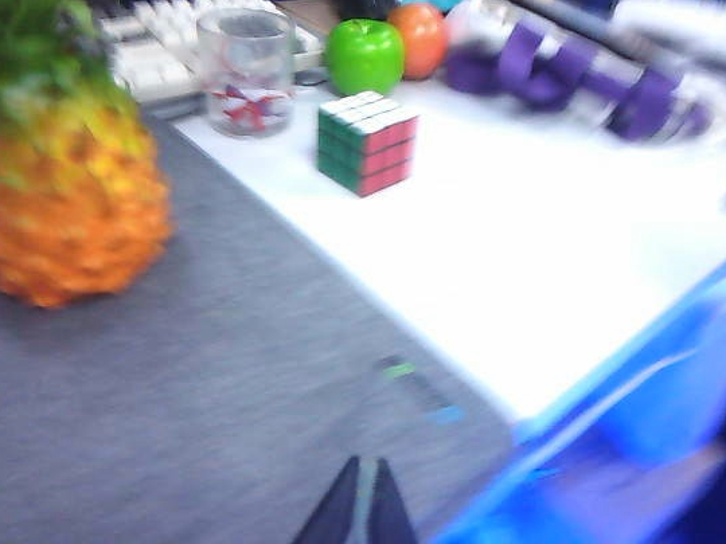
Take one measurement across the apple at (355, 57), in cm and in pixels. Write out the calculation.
Actual size ≈ 7.6 cm
Opposite edges: (326, 57), (404, 57)
Size in the image = 404 − 326 = 78 px
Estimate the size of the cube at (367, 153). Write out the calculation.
Actual size ≈ 8.4 cm
Opposite edges: (367, 92), (367, 194)
Size in the image = 194 − 92 = 102 px
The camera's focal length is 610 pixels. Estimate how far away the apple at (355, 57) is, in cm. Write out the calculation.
Depth = focal length × actual size / size in the image = 610 × 7.6 / 78 = 59.4 cm
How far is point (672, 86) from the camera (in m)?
0.557
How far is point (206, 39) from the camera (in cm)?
48.6
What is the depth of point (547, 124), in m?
0.622
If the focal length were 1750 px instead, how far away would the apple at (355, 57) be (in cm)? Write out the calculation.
Depth = focal length × actual size / size in the image = 1750 × 7.6 / 78 = 170.5 cm
